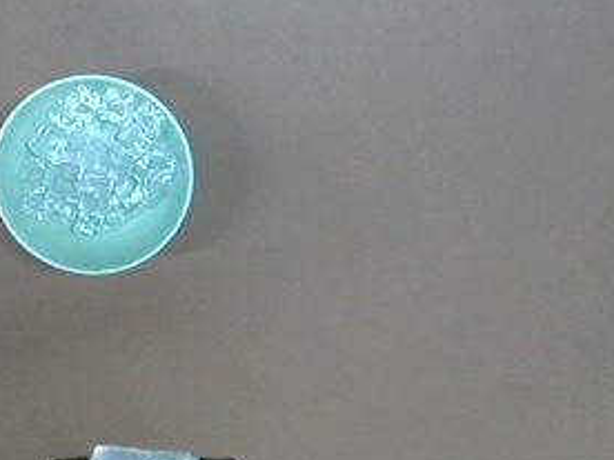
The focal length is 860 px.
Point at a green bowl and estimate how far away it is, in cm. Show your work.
Location: (127, 245)
Opposite edges: (92, 74), (92, 274)
Apparent size = 274 - 74 = 200 px
True size ≈ 13.5 cm
Depth = focal length · true size / apparent size = 860 · 13.5 / 200 = 58.0 cm
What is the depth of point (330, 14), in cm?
60.4
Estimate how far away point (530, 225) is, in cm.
63.1
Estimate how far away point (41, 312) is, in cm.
64.1
